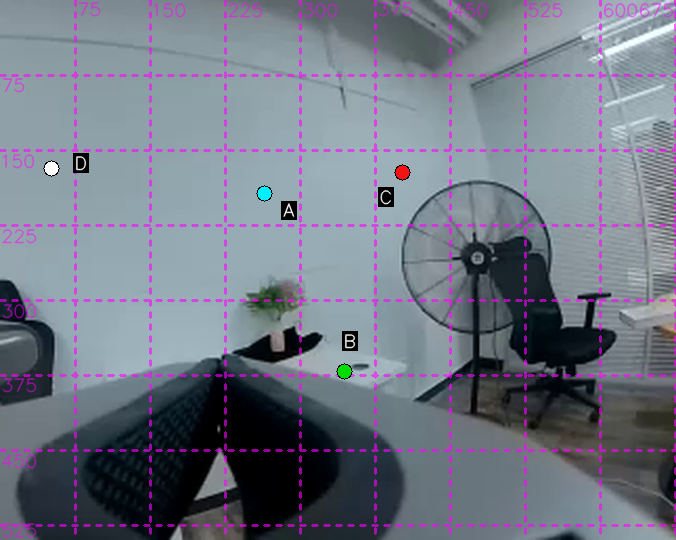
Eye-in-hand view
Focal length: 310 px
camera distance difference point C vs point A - 2.4 ft
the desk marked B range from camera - 3.6 ft
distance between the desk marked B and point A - 2.7 ft
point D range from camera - 2.5 ft
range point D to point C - 6.6 ft
